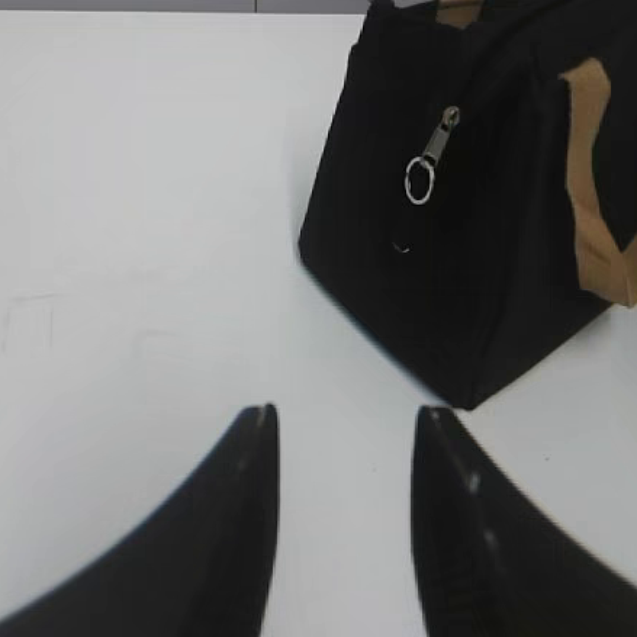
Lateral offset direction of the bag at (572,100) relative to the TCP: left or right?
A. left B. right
B. right
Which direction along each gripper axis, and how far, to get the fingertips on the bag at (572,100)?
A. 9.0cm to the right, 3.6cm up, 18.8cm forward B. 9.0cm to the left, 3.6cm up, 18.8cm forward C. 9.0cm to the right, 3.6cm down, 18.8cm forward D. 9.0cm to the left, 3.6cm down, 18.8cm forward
A. 9.0cm to the right, 3.6cm up, 18.8cm forward
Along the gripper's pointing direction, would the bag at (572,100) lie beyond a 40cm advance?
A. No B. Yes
A. No
